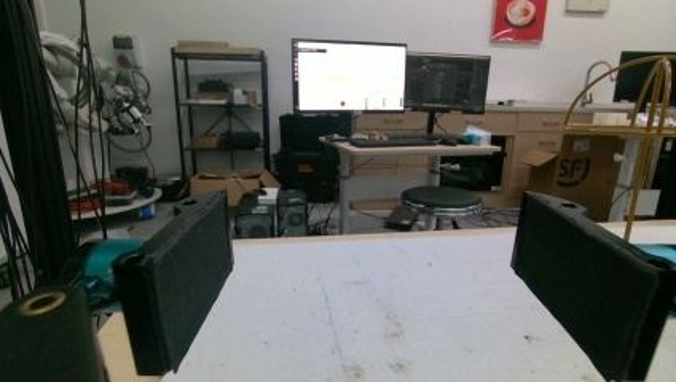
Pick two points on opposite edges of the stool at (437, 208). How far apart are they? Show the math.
Real size ≈ 28.2 cm
Opposite edges: (405, 208), (482, 208)
Size in the image = 482 - 405 = 77 px
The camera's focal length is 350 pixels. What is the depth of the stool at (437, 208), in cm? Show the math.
Depth = focal length × real size / size in the image = 350 × 28.2 / 77 = 128.2 cm
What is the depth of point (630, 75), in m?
2.815
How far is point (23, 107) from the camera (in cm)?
90.6
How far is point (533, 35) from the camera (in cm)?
313.0
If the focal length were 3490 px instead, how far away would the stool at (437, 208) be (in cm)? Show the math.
Depth = focal length × real size / size in the image = 3490 × 28.2 / 77 = 1278.2 cm
